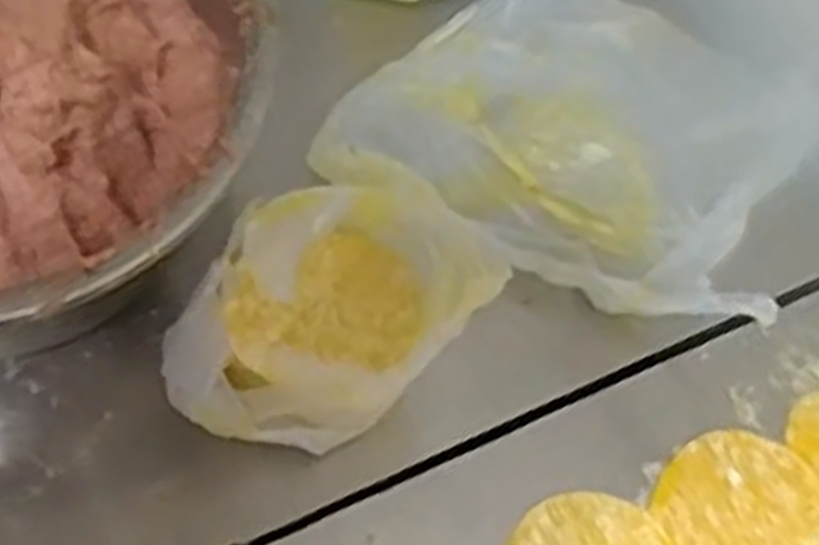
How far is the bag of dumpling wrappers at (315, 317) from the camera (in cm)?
54.5
